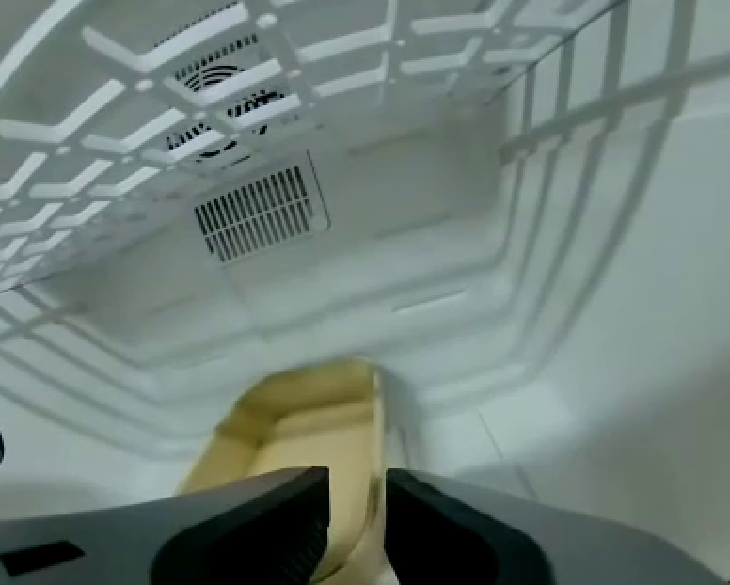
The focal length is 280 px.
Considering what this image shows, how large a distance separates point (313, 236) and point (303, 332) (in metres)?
0.08

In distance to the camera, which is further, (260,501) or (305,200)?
(305,200)

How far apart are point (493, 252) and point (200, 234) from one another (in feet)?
0.75

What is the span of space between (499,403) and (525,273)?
9.9 cm

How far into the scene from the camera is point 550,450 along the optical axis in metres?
0.14

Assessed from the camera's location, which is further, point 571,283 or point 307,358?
point 307,358

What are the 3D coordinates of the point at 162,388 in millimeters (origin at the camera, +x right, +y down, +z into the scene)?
(-208, 93, 242)

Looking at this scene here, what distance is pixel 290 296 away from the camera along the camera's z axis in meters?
0.22

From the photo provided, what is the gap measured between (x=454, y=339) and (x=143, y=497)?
1.000 ft

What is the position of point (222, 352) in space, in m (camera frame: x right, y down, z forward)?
(-0.127, 0.052, 0.233)

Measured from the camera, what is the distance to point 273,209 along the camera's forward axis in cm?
20.6

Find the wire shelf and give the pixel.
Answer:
[311,64]

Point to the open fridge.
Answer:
(653,330)

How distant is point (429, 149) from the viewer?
0.19 metres

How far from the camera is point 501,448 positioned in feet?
0.53

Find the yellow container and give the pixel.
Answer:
(296, 422)

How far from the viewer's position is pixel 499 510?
0.06 metres

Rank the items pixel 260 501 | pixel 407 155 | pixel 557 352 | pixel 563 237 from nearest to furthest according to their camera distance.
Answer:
pixel 260 501, pixel 563 237, pixel 557 352, pixel 407 155

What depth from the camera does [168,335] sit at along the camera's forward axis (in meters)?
0.23

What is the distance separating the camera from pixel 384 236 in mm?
210
